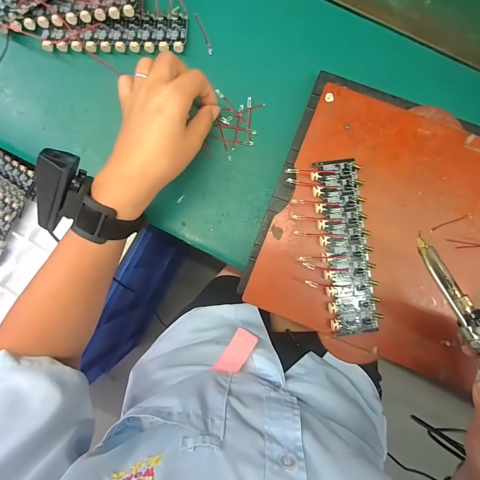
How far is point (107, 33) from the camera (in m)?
0.325
